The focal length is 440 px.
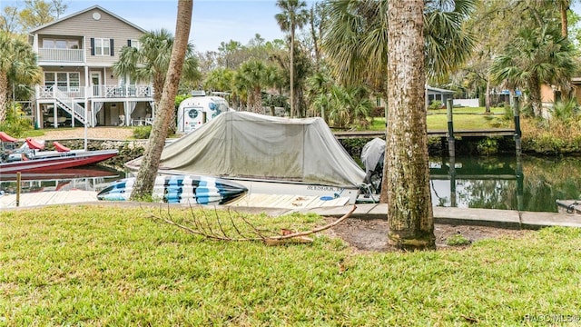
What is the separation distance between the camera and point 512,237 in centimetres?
482

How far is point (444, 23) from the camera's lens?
1188 centimetres

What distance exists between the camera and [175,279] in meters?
3.62

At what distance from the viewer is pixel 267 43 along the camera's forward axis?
2201 inches

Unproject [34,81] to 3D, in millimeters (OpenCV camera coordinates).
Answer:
(-15363, -4939, 26219)

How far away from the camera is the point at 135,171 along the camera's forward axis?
13.3 m

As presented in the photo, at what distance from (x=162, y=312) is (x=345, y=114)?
2287 cm

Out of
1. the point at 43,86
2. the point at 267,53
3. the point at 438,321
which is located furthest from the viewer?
the point at 267,53

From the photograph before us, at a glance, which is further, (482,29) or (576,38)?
(576,38)

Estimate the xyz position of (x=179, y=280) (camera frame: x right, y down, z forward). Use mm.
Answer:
(-918, 963, 3602)

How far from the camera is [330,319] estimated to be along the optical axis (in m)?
2.97

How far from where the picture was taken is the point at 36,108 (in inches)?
1193

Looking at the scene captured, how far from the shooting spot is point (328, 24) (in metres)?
12.9

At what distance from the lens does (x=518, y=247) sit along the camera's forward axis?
4.34m

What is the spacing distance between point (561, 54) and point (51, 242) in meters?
22.3

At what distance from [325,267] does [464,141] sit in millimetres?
20760

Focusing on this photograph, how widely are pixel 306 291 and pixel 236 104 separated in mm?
37312

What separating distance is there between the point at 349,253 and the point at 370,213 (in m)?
1.57

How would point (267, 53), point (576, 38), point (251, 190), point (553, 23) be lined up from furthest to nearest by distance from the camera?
1. point (267, 53)
2. point (576, 38)
3. point (553, 23)
4. point (251, 190)

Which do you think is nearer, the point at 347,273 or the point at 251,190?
the point at 347,273

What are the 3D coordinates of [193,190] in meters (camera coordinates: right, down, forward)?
(-2.19, 0.61, 9.90)

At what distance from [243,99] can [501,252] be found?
103 feet

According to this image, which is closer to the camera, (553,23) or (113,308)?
(113,308)
